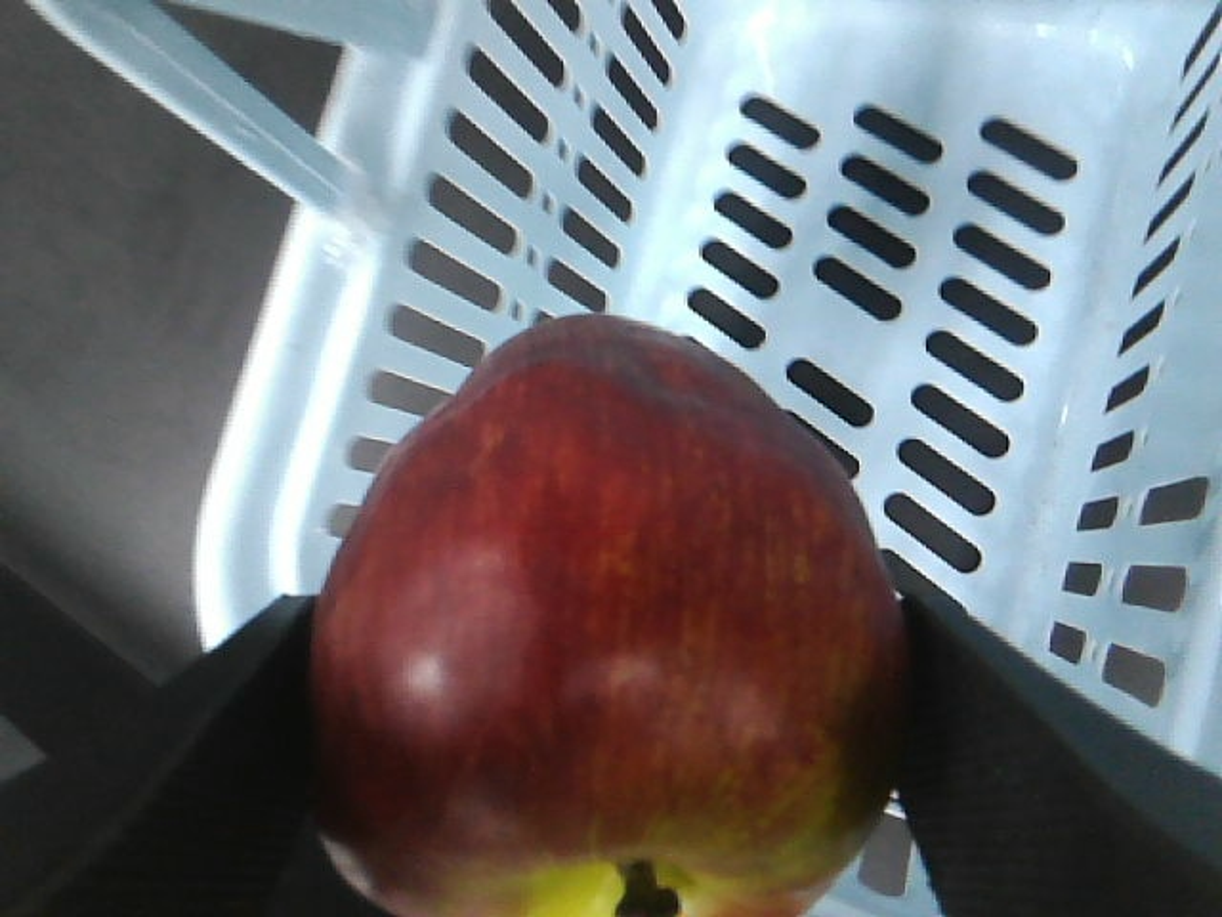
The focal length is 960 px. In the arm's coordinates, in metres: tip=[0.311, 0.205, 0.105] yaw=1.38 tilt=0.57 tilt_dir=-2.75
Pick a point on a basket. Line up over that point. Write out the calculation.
Basket: at (936, 214)
Spot straight below the gripper: (606, 673)
Gap right in the image: about 0.042 m
Gap up in the image: about 0.123 m
Image right, in the arm's axes = (cos(yaw), sin(yaw)) = (cos(1.38), sin(1.38)) = (0.190, 0.982)
Image up, in the arm's axes = (-sin(yaw), cos(yaw)) = (-0.982, 0.190)
Move = gap right * image right + gap up * image up = 0.042 * (0.190, 0.982) + 0.123 * (-0.982, 0.190) = (-0.113, 0.065) m
Target = tip + move = (0.311, 0.205) + (-0.113, 0.065) = (0.198, 0.270) m
Length of the move = sqrt((-0.113)^2 + 0.065^2) = 0.130 m
Already lined up (within 0.02 m)? 0.130 >= 0.02, so no
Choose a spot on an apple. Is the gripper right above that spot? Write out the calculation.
Apple: at (608, 658)
Spot straight below the gripper: (606, 673)
Gap right in the image: about 0.012 m
Gap up in the image: about 0.006 m
Image right, in the arm's axes = (cos(yaw), sin(yaw)) = (cos(1.38), sin(1.38)) = (0.190, 0.982)
Image up, in the arm's axes = (-sin(yaw), cos(yaw)) = (-0.982, 0.190)
Move = gap right * image right + gap up * image up = 0.012 * (0.190, 0.982) + 0.006 * (-0.982, 0.190) = (-0.004, 0.013) m
Target = tip + move = (0.311, 0.205) + (-0.004, 0.013) = (0.307, 0.218) m
Length of the move = sqrt((-0.004)^2 + 0.013^2) = 0.014 m
Lined up (within 0.02 m)? 0.014 < 0.02, so yes
